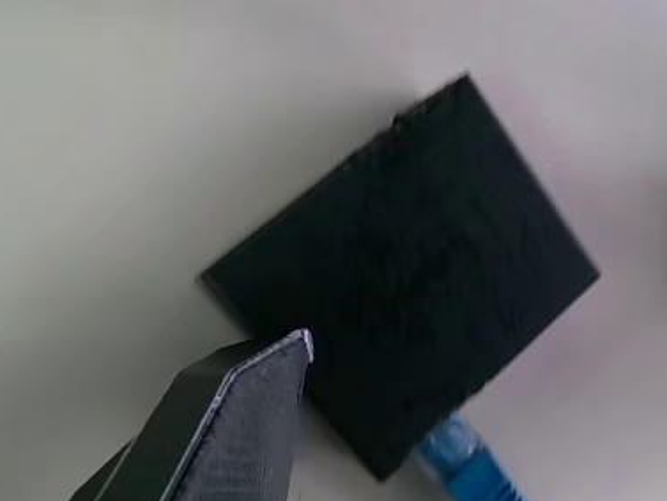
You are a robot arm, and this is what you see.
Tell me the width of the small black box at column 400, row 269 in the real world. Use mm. ~46 millimeters
